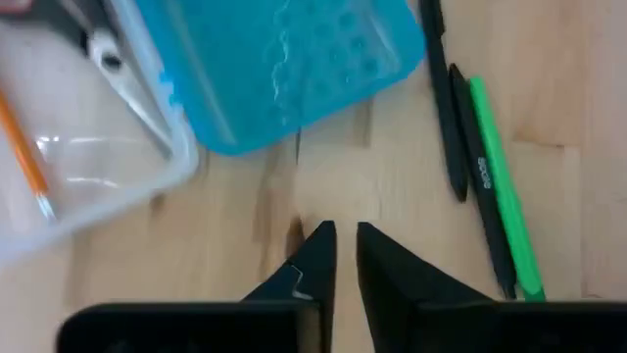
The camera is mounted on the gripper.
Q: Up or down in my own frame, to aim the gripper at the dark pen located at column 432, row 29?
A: up
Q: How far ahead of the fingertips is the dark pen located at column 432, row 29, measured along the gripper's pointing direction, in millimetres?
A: 125 mm
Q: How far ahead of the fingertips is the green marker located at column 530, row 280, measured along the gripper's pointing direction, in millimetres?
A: 50 mm
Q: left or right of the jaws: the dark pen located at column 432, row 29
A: right
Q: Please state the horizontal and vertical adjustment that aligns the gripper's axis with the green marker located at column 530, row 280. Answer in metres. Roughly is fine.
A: 0.11 m right, 0.06 m down
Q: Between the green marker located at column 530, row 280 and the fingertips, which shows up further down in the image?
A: the green marker located at column 530, row 280
